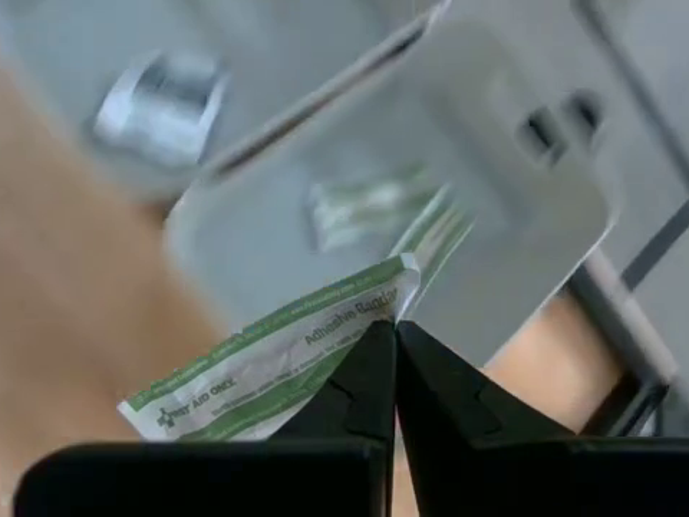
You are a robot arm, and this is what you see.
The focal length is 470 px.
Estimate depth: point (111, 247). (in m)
Maybe 0.235 m.
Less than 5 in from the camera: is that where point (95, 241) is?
no
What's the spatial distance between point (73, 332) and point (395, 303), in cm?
Estimated: 18.4 cm.
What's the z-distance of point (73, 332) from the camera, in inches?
Estimated at 8.9 in.
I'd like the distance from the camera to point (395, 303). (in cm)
It's 11.3 cm away.
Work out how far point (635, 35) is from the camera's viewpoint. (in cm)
It's roughly 149.2 cm from the lens.
